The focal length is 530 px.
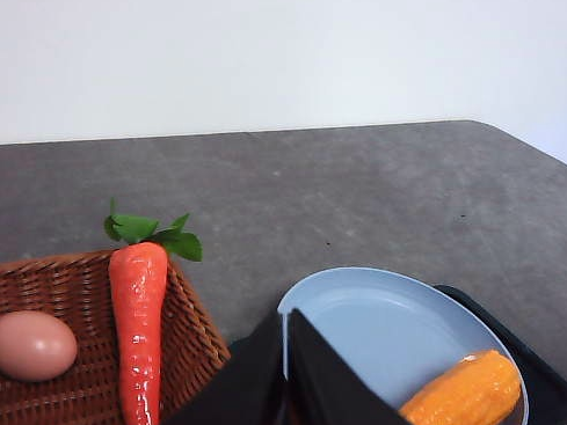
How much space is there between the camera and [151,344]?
0.35 metres

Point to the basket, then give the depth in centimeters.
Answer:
(203, 325), 35.6 centimeters

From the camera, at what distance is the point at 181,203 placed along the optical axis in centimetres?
60.1

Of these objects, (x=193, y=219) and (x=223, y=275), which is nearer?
(x=223, y=275)

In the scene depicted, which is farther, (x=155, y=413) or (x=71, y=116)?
(x=71, y=116)

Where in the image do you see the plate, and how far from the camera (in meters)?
(370, 325), 0.477 meters

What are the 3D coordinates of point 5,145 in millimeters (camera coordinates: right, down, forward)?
(-334, -81, 636)

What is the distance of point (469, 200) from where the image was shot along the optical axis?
0.76m

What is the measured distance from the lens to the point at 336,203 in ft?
2.21

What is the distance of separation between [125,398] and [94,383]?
0.151 feet

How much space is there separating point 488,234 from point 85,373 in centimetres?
51.5

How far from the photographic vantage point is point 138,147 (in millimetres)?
698

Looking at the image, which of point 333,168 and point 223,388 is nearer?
point 223,388

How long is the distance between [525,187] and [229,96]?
0.49 m

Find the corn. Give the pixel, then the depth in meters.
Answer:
(462, 400), 0.374 meters

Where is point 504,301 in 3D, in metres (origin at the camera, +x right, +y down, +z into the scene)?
(0.233, 0.094, 0.559)

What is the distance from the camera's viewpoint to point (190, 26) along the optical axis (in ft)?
2.22

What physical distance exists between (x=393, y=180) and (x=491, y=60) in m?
0.42

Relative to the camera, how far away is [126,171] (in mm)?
637

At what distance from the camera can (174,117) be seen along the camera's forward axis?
2.423 ft
